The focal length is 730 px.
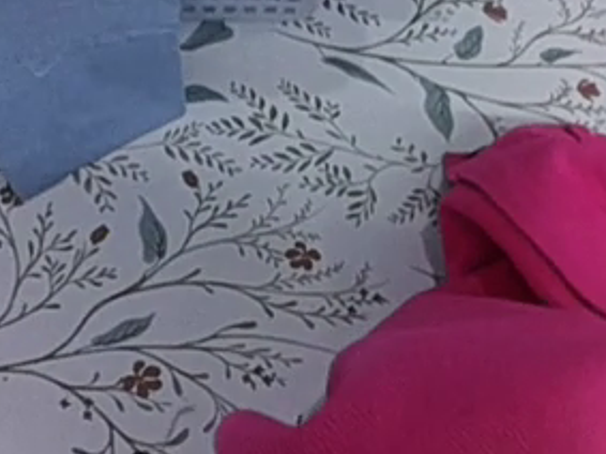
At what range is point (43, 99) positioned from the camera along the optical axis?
1.006 feet

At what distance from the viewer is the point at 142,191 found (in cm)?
33.5

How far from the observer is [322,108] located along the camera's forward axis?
0.368m

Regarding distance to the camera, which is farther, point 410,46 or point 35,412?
point 410,46

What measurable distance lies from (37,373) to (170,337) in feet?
0.196

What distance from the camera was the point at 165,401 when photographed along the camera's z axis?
29.6 cm

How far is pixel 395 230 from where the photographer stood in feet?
1.127

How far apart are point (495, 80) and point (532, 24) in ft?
0.185

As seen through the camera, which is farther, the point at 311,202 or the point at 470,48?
the point at 470,48

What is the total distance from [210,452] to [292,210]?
0.385 ft

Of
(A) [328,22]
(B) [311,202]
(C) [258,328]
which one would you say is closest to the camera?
(C) [258,328]

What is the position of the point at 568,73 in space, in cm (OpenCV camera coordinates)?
(15.5, -9.0, 40.2)

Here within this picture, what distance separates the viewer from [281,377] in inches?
12.06

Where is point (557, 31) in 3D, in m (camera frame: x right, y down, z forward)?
(0.155, -0.120, 0.416)

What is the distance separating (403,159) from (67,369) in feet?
0.618

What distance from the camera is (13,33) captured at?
28.0 cm

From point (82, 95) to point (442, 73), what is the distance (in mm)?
192

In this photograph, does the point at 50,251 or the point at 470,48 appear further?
the point at 470,48

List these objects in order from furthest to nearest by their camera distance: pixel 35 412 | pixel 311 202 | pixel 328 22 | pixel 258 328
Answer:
1. pixel 328 22
2. pixel 311 202
3. pixel 258 328
4. pixel 35 412

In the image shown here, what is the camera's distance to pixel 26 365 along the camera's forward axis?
0.964 ft

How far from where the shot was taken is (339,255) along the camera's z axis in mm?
334

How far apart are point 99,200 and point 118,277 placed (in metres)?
0.039

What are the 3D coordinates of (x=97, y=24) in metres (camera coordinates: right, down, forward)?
(-0.088, -0.082, 0.291)
